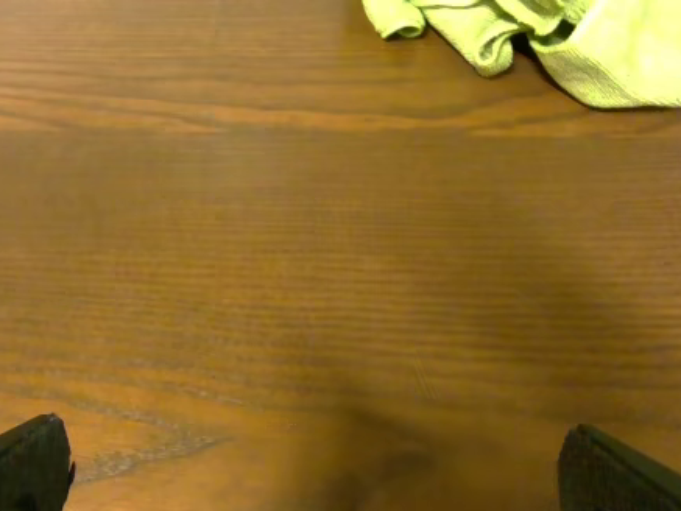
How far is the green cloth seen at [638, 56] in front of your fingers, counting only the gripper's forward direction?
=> 0.22 m.
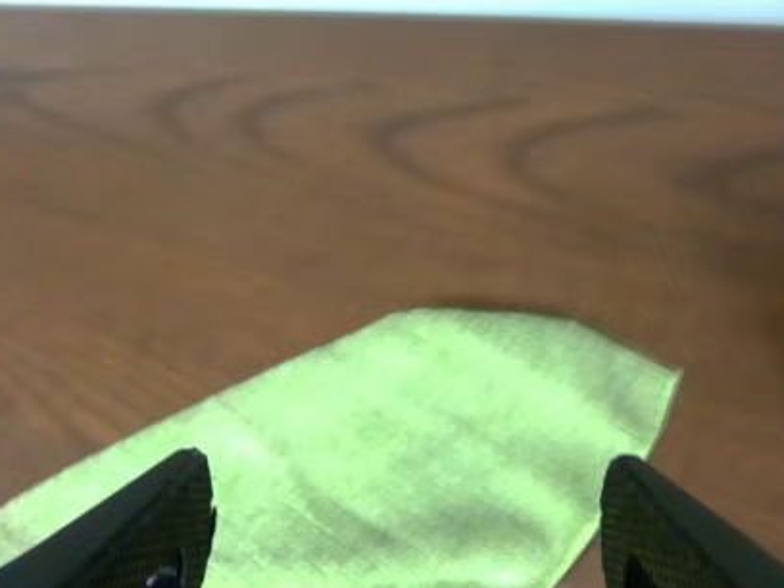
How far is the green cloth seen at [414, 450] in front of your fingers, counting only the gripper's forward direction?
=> 0.18 m.
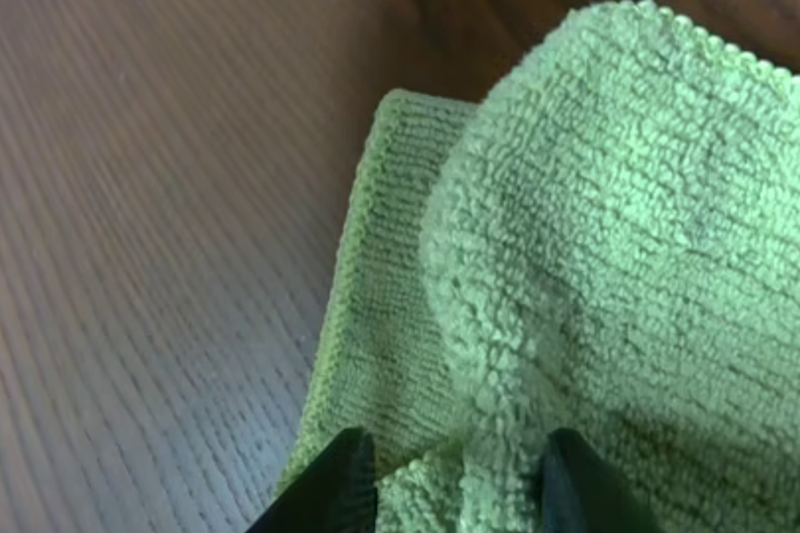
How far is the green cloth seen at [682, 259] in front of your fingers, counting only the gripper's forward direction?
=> 0.04 m.
